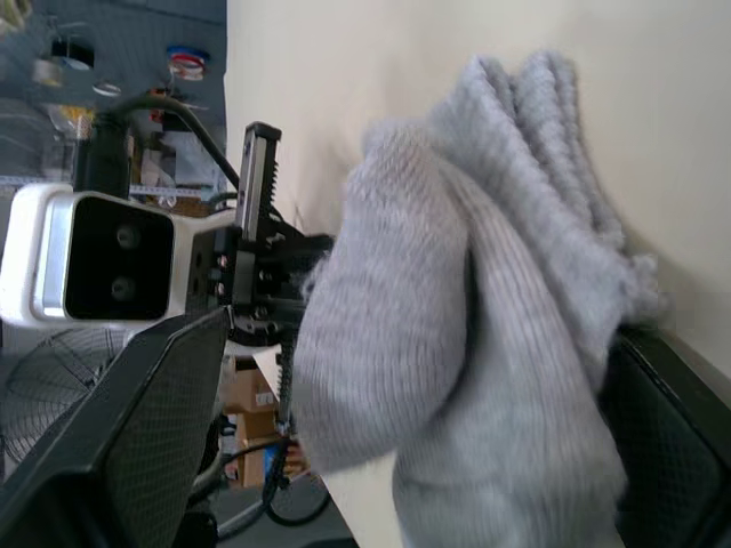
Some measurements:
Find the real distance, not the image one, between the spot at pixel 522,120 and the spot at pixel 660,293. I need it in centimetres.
Measured point to point, the spot at pixel 522,120 and the spot at pixel 660,293 are 4.5 cm apart.
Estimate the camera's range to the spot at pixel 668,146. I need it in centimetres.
The spot at pixel 668,146 has a depth from the camera of 7.9 cm.
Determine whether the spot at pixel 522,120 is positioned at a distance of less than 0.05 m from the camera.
nope
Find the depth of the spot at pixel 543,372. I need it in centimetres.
From the lens, the spot at pixel 543,372 is about 6.7 cm away.
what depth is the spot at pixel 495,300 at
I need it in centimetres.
The z-distance from the camera to the spot at pixel 495,300 is 7.2 cm.
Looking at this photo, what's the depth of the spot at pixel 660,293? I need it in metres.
The range from the camera to the spot at pixel 660,293 is 0.077 m.
